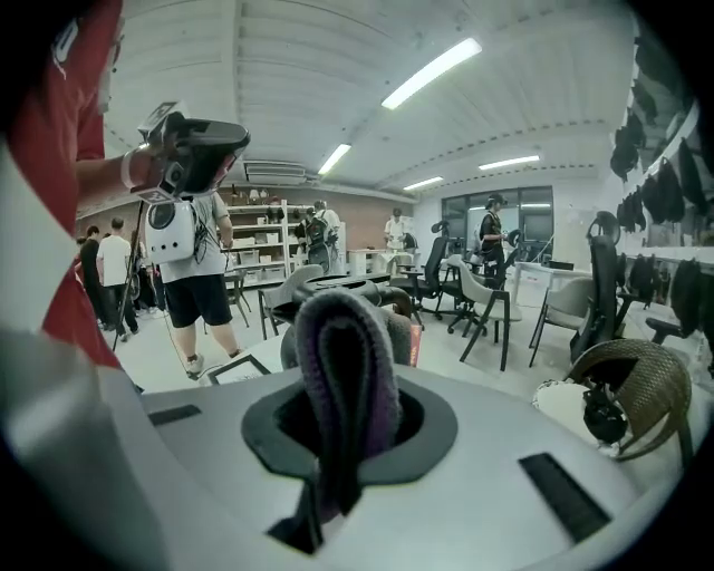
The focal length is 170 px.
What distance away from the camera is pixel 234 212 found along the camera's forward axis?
3.225 meters

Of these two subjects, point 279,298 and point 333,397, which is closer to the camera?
point 333,397

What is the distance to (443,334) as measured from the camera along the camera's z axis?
5.314ft

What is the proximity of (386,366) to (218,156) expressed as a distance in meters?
0.322

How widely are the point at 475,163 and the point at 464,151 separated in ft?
2.540

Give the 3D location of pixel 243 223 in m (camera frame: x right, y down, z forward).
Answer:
(-2.667, -1.333, 3.475)

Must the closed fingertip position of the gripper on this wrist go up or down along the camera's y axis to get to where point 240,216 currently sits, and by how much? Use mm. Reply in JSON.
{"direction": "up", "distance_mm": 1541}

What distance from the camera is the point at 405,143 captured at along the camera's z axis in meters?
2.677

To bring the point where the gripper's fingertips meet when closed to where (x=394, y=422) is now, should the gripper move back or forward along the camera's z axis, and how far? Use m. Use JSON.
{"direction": "back", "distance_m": 0.041}

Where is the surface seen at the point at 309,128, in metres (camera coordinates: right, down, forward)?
(-0.766, -2.518, 2.193)

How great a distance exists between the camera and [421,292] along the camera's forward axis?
1.758 meters

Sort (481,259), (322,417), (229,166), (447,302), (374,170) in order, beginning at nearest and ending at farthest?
1. (322,417)
2. (229,166)
3. (481,259)
4. (447,302)
5. (374,170)

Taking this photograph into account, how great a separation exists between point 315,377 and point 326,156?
4.222 m

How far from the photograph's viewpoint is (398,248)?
345.6 centimetres

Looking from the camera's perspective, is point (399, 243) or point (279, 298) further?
point (399, 243)

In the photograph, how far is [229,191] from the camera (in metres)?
3.273

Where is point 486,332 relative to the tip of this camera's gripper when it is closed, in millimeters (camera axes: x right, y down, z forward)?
(1389, 511, 1351)

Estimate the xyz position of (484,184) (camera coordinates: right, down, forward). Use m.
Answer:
(3.746, -2.751, 3.770)

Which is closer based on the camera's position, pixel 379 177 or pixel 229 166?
pixel 229 166

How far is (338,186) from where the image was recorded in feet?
14.424

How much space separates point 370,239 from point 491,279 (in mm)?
4473

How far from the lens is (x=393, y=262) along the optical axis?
321.0 centimetres

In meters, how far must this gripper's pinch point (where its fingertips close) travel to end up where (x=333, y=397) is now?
0.036

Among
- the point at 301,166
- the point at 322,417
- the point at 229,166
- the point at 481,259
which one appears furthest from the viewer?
the point at 301,166

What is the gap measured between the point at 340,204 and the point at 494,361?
16.437 feet

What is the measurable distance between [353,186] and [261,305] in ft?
15.896

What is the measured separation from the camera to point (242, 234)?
3.481m
